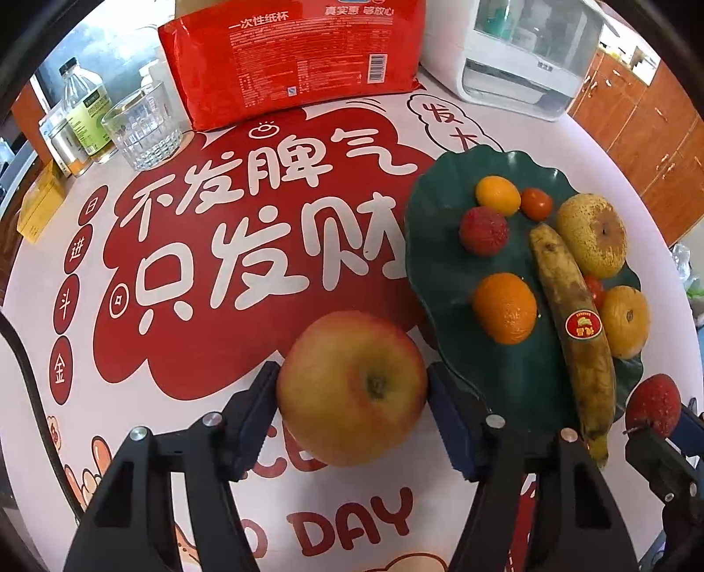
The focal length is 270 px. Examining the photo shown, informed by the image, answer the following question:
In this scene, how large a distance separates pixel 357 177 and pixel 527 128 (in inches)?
11.64

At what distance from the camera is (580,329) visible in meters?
0.118

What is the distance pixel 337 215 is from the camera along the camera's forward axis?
18.6cm

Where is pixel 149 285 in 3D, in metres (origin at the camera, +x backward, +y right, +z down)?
(-0.162, -0.151, -0.009)

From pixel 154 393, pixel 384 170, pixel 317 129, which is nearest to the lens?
pixel 154 393

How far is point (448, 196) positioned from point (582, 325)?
12.6cm

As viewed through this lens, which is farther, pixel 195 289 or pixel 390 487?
pixel 195 289

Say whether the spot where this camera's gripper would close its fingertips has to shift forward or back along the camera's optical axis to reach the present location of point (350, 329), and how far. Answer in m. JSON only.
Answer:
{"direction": "back", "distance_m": 0.033}

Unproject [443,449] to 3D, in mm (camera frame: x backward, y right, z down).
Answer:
(-128, 52, 84)

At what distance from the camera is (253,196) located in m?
0.194

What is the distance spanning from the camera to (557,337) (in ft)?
0.473

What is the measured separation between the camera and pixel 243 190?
0.197m

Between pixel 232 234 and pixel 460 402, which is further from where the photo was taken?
pixel 232 234

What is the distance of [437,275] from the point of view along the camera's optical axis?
0.146 m

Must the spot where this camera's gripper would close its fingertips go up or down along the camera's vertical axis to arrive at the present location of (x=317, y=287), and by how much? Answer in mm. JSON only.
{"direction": "up", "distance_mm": 42}

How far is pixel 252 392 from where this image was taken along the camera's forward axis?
0.297 feet

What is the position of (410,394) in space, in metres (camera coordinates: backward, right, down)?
(-0.097, 0.023, 0.037)

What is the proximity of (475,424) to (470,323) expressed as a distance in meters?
0.076

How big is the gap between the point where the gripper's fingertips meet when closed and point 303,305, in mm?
50

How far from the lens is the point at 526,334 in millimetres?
122

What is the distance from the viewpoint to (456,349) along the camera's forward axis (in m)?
0.126

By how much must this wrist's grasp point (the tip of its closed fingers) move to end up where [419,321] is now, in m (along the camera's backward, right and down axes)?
(-0.027, 0.042, -0.021)

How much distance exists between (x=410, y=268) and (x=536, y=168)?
0.185 m

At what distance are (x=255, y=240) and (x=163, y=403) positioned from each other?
127mm

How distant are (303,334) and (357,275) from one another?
0.244 feet

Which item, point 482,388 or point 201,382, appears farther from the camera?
point 201,382

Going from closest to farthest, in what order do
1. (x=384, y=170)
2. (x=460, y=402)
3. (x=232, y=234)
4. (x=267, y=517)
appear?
(x=460, y=402)
(x=267, y=517)
(x=232, y=234)
(x=384, y=170)
